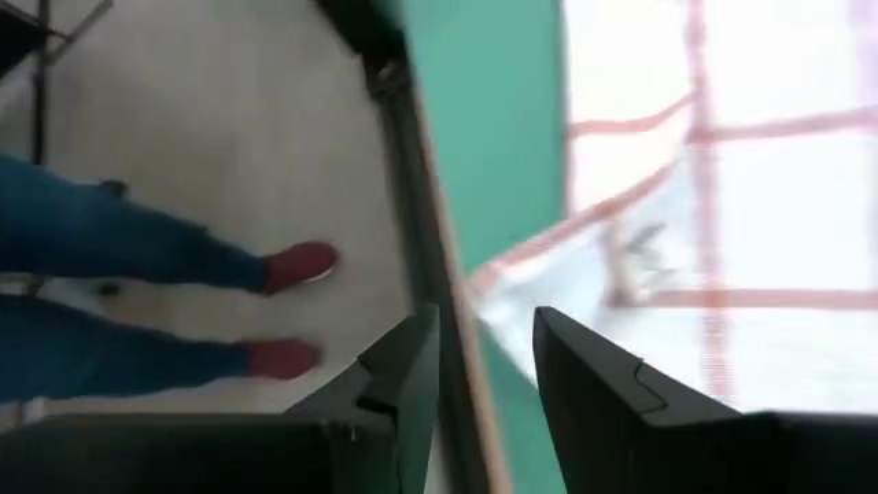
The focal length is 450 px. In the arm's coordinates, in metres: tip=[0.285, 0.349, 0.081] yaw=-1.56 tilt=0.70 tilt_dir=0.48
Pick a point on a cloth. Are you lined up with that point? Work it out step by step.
Cloth: at (723, 87)
Spot straight below the gripper: (541, 340)
Offset right in the picture ≈ 0.077 m
Offset up in the picture ≈ 0.097 m
Picture right, in the arm's axes = (cos(yaw), sin(yaw)) = (cos(-1.56), sin(-1.56)) = (0.011, -1.000)
Picture up, in the arm's axes = (-sin(yaw), cos(yaw)) = (1.000, 0.011)
Move = offset right * picture right + offset up * picture up = 0.077 * (0.011, -1.000) + 0.097 * (1.000, 0.011) = (0.098, -0.076) m
Target = tip + move = (0.285, 0.349) + (0.098, -0.076) = (0.383, 0.273) m
Length of the move = sqrt(0.098^2 + (-0.076)^2) = 0.124 m
Lined up (within 0.02 m)? 0.124 >= 0.02, so no
